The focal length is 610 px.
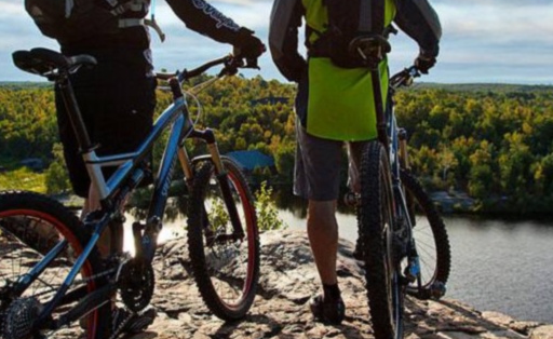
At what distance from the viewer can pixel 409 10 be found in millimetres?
3630

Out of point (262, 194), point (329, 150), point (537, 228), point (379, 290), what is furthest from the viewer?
point (537, 228)

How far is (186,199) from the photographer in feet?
13.8

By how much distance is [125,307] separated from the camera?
341 centimetres

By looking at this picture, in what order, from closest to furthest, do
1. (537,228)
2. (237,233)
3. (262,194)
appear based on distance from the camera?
(237,233), (262,194), (537,228)

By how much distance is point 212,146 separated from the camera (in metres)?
3.97

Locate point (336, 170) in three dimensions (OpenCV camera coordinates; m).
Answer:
(0.37, 0.00, 3.65)

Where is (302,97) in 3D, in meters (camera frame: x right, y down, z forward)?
(0.16, -0.43, 3.63)

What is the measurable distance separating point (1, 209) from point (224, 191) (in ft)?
6.48

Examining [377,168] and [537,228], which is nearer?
[377,168]

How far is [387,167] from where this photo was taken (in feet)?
11.4

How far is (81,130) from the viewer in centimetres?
284

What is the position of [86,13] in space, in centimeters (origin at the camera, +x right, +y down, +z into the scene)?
(-89, -75, 303)

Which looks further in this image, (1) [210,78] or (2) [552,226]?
(2) [552,226]

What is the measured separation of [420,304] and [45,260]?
290cm

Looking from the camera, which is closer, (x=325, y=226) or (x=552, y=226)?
(x=325, y=226)

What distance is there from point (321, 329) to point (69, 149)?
71.9 inches

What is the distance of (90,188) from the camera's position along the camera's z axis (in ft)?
10.7

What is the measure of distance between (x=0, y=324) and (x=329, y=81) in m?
2.00

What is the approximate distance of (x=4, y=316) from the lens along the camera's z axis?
96.1 inches

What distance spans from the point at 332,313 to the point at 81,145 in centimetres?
186

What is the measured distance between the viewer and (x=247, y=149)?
7814 cm

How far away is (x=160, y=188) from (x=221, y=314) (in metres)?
1.01
